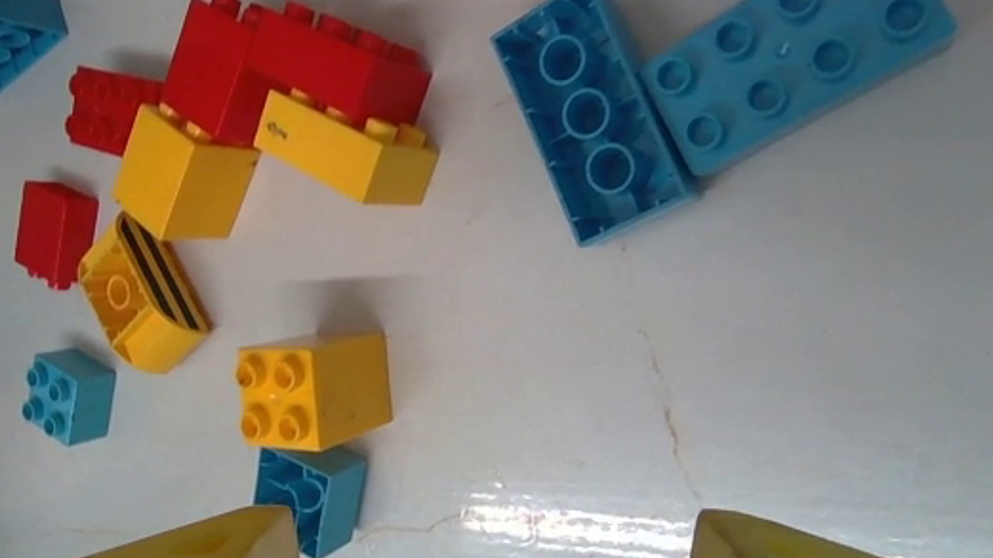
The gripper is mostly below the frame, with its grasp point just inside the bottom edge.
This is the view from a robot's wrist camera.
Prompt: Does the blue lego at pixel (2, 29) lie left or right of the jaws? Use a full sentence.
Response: Aligning the TCP with the blue lego at pixel (2, 29) requires a shift to the left.

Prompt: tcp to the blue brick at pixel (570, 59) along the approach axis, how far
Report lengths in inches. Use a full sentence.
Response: In the pointing direction, the distance still to close between the jaws and the blue brick at pixel (570, 59) is 5.6 inches.

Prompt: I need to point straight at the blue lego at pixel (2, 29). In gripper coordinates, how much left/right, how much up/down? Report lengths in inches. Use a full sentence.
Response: The alignment correction needed for the blue lego at pixel (2, 29) in the gripper's own frame is 8.2 inches to the left and 1.0 inches up.

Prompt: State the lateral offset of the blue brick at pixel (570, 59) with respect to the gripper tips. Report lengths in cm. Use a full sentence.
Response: The left-right offset of the blue brick at pixel (570, 59) with respect to the end effector is 2.1 centimetres to the right.

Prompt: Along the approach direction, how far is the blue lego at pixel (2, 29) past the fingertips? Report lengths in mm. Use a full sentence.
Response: The along-axis distance from the fingertips to the blue lego at pixel (2, 29) works out to 260 millimetres.

